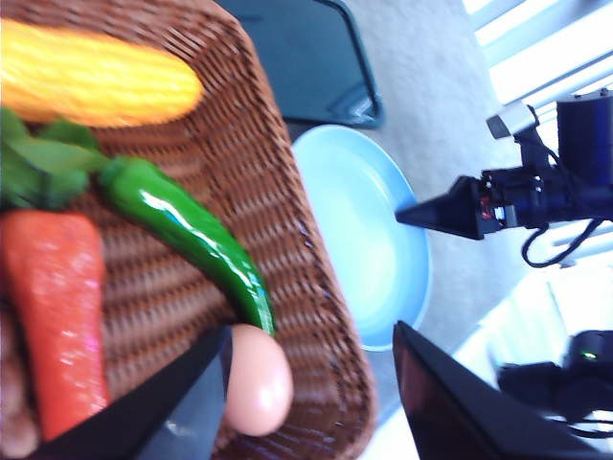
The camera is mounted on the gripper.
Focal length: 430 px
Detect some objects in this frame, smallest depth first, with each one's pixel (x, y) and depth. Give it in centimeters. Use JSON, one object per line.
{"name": "red carrot", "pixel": [52, 263], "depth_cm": 18.2}
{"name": "yellow corn cob", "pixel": [47, 74], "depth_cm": 19.3}
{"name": "green chili pepper", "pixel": [135, 187], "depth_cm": 22.3}
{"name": "pink egg", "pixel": [260, 395], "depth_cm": 22.9}
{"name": "brown wicker basket", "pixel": [233, 152], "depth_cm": 29.1}
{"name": "light blue plate", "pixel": [381, 264], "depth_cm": 43.4}

